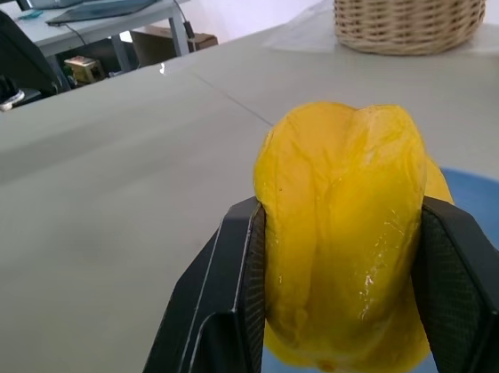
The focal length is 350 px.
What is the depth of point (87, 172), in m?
0.340
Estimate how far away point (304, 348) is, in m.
0.077
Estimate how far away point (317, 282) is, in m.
0.075
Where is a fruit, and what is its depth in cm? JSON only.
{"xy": [344, 173], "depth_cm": 8.2}
